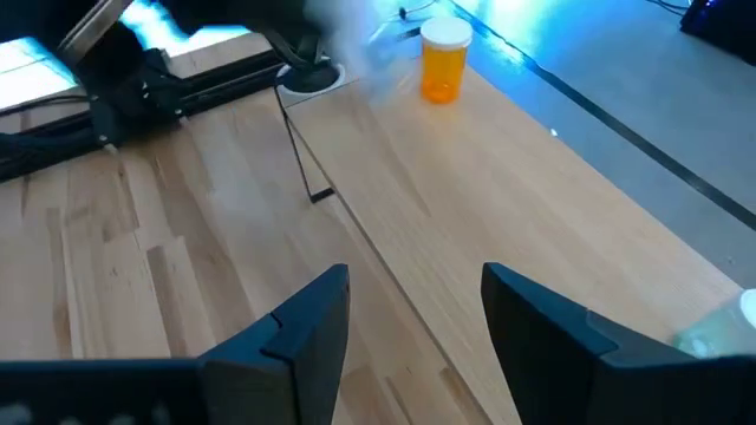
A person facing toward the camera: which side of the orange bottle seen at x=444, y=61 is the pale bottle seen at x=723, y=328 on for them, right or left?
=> left
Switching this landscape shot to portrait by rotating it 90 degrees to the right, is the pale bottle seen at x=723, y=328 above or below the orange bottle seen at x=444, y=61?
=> below
